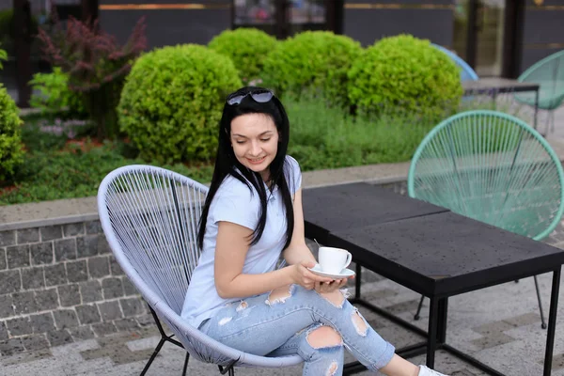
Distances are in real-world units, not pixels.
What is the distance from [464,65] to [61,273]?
211 inches

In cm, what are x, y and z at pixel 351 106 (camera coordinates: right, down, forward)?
(62, -73, 670)

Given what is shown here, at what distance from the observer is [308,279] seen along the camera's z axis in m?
2.41

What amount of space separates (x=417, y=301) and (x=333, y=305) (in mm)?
1889

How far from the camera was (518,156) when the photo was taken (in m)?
4.20

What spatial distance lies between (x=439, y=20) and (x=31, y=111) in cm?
692

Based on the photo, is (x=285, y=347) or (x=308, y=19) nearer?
(x=285, y=347)

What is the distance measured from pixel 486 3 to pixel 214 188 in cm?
1176

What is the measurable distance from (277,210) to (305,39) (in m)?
4.49

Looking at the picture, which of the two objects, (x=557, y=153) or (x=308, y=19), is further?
(x=308, y=19)

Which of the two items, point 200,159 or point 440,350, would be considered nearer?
point 440,350

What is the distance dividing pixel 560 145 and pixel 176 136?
292 cm

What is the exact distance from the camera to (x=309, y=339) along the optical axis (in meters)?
2.52

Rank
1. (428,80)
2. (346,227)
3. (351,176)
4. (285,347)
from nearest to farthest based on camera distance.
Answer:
(285,347)
(346,227)
(351,176)
(428,80)

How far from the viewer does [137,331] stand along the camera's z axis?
3871mm

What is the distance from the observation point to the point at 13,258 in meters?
3.65

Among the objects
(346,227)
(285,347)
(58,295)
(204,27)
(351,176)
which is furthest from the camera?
(204,27)

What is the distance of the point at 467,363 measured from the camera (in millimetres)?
3494

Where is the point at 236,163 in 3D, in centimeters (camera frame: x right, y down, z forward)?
(-16, -9, 265)

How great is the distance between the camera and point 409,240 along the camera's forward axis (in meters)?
2.99

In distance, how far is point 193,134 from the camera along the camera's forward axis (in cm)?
509

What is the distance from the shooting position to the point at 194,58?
5246mm

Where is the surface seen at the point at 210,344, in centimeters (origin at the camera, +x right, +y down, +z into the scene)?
(-23, 51, 241)
